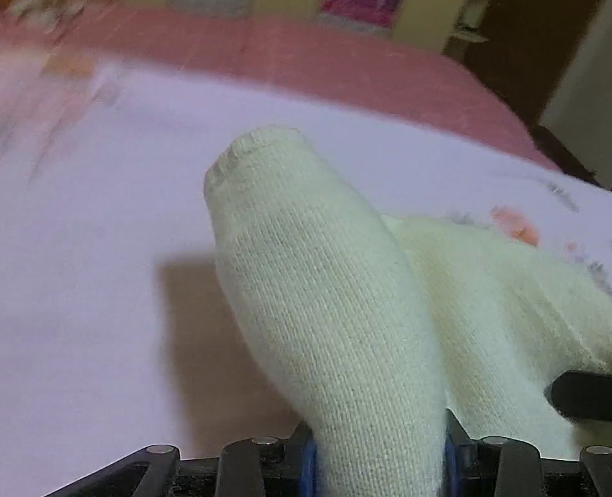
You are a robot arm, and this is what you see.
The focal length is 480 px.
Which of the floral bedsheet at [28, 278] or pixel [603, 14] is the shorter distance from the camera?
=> That would be the floral bedsheet at [28, 278].
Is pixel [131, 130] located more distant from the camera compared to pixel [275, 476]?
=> yes
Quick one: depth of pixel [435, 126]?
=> It's roughly 1.36 m from the lens.
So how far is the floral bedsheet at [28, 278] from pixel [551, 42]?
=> That's roughly 3.74 m.
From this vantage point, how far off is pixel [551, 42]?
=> It's 3.00 m away.
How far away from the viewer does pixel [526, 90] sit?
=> I'd estimate 3.26 m.
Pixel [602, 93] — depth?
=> About 2.93 m.
